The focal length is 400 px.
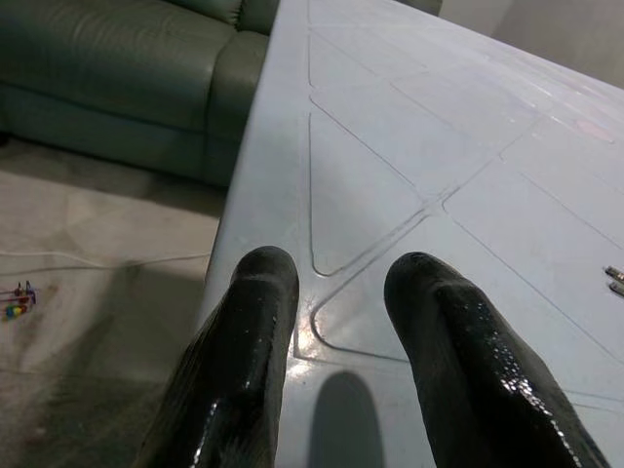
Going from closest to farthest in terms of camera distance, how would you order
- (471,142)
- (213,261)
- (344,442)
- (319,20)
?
(344,442), (213,261), (471,142), (319,20)

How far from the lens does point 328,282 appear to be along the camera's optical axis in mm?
135

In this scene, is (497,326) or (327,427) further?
(327,427)

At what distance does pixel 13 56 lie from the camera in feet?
2.753

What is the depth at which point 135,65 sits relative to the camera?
0.859 metres

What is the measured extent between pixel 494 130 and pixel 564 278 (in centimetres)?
18.1

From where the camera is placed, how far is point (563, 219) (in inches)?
9.33

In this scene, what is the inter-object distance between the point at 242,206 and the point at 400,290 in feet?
0.253

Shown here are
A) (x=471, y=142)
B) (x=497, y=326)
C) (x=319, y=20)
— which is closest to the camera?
(x=497, y=326)

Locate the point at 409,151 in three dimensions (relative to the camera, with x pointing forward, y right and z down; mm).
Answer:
(236, 55, -49)

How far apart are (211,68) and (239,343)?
37.29 inches

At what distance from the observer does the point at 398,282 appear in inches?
3.97

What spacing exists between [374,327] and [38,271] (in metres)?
0.942

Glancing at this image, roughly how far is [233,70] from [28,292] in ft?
2.119

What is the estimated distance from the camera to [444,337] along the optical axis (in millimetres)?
70

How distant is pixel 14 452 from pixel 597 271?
32.57 inches

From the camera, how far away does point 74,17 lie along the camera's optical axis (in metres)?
0.852

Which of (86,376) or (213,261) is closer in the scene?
(213,261)

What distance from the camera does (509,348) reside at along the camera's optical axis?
0.208 feet

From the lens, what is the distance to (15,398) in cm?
68.0

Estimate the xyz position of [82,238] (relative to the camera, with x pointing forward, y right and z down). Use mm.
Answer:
(912, -552, 11)

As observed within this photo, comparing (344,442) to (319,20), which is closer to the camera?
(344,442)

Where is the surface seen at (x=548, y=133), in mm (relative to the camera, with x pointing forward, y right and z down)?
(381, 224, -98)
